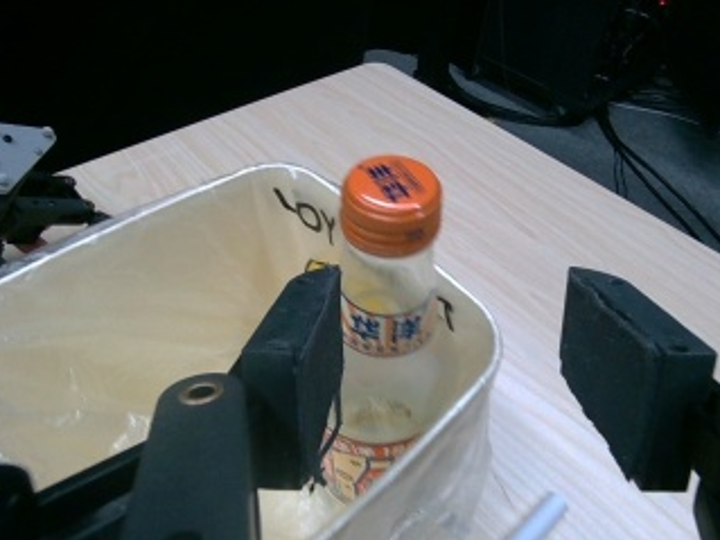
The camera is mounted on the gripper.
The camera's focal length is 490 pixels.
I need the width of the orange cap at (x=391, y=186).
about 2.6 centimeters
how far apart the bottle at (x=396, y=378) and the orange cap at (x=391, y=186)
about 6.9 centimeters
